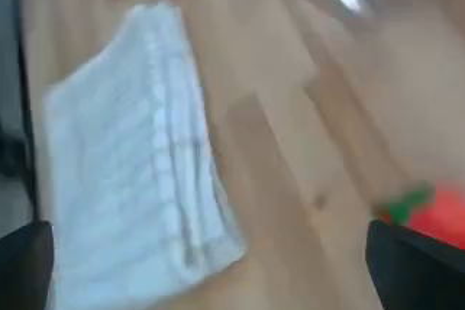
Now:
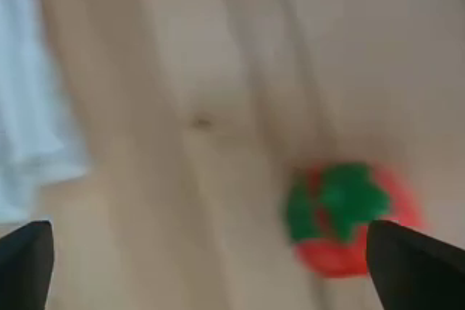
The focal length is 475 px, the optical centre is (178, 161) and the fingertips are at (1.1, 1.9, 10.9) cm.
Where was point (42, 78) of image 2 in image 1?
[214, 193]
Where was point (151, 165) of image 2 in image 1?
[289, 241]
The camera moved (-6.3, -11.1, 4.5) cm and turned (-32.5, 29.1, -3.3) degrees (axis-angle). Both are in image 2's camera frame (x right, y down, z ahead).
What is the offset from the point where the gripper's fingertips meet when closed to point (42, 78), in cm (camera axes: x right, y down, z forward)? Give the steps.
Match in image 1: (214, 193)
Lens distortion: small
Without the rotation = (214, 193) rotated by (32.5, -29.1, 3.3) degrees = (-56, -125)
Disparity in y = -125 − 78 = -203 px
Pixels from centre = -125 − 161 = -286 px
Depth = (focal length × move down − pixels from centre × move ahead) / disparity = (475 × (-11.1) − (-286) × 4.5) / (-203) = (-5272.5 − (-1287)) / (-203) = -3985.5 / (-203) = 19.6 cm
Right of the camera = (x − centre x) × depth / focal length = (42 − 178) × 19.6 / 475 = -5.6 cm
Down from the camera = (y − centre y) × depth / focal length = (78 − 161) × 19.6 / 475 = -3.4 cm
Offset = (right, down, depth) − fingertips = (-5.6, -3.4, 19.6) − (1.1, 1.9, 10.9) = (-6.7, -5.3, 8.7) cm
Between the fingers? no
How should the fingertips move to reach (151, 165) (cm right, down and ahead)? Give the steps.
Match in image 1: (289, 241)
Lens distortion: small
Without the rotation = (289, 241) rotated by (32.5, -29.1, 3.3) degrees = (38, -48)
Disparity in y = -48 − 165 = -213 px
Pixels from centre = -48 − 161 = -209 px
Depth = (focal length × move down − pixels from centre × move ahead) / disparity = (475 × (-11.1) − (-209) × 4.5) / (-213) = (-5272.5 − (-940.5)) / (-213) = -4332 / (-213) = 20.3 cm
Right of the camera = (x − centre x) × depth / focal length = (151 − 178) × 20.3 / 475 = -1.2 cm
Down from the camera = (y − centre y) × depth / focal length = (165 − 161) × 20.3 / 475 = 0.2 cm
Offset = (right, down, depth) − fingertips = (-1.2, 0.2, 20.3) − (1.1, 1.9, 10.9) = (-2.3, -1.7, 9.4) cm
Between the fingers? no
